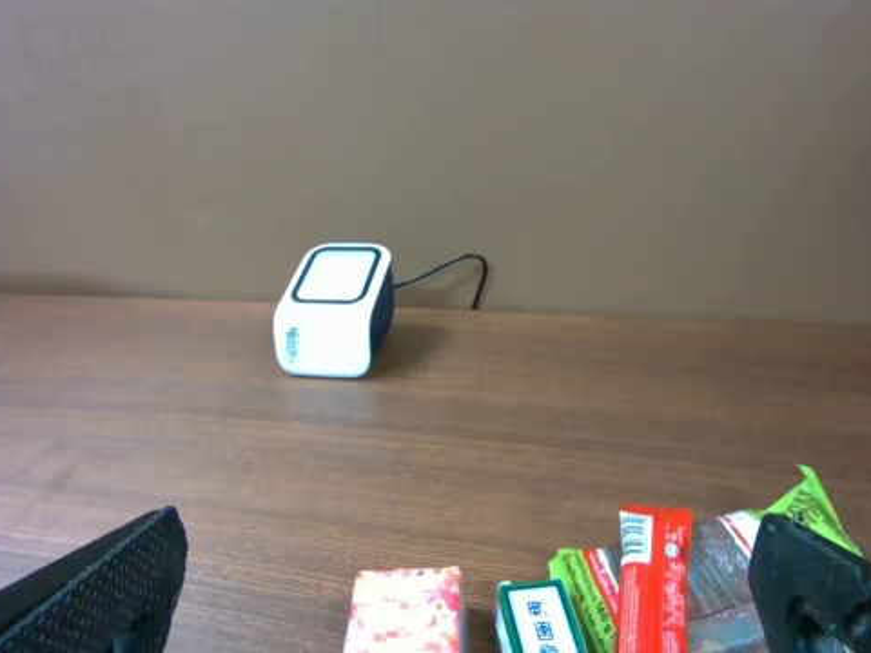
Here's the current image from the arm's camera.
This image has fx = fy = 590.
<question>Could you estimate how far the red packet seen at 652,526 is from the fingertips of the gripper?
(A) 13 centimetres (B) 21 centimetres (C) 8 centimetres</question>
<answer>(B)</answer>
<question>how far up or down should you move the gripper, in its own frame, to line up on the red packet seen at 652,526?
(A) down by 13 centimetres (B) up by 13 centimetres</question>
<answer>(A)</answer>
